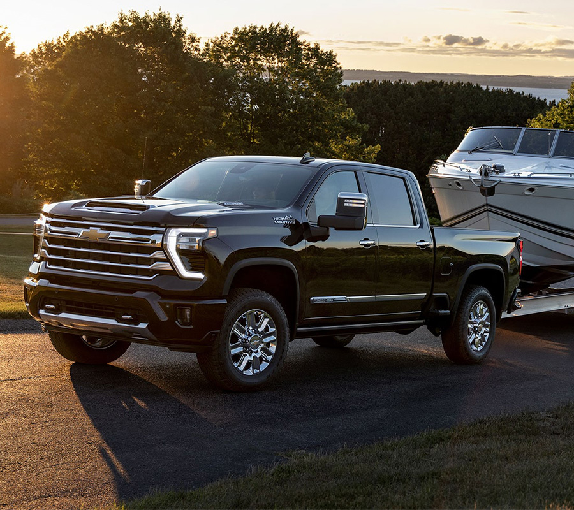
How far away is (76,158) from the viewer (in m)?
49.6

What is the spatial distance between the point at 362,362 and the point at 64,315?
12.7 ft

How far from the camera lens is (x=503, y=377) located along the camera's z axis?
9.60m

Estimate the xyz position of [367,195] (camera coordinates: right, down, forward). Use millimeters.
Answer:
(826, -616, 9039)

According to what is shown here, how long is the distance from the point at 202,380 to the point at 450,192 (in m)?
8.81

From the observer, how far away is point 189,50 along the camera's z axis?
180 ft

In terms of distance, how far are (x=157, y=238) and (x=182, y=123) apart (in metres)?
43.3

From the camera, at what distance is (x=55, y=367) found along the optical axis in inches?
328

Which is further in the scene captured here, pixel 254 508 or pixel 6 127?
pixel 6 127

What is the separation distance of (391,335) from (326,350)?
181 cm

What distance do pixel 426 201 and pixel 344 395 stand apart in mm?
63105

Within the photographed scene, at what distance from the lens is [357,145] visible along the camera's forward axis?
5903 centimetres

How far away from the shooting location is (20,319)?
11383mm

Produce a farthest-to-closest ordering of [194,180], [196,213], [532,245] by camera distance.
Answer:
[532,245]
[194,180]
[196,213]

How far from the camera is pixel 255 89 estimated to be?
55.1m

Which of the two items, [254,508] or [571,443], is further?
[571,443]

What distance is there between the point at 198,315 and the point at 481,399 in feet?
9.56

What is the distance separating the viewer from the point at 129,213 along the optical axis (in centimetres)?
741

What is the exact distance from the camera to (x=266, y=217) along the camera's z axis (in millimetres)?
7785

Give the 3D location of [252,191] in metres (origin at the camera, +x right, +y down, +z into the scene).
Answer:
(-0.33, -0.62, 8.56)

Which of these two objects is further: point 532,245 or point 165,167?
point 165,167

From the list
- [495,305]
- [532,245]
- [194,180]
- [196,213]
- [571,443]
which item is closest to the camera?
[571,443]

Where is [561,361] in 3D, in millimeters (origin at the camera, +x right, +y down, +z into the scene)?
(3368, 1303, 10742)
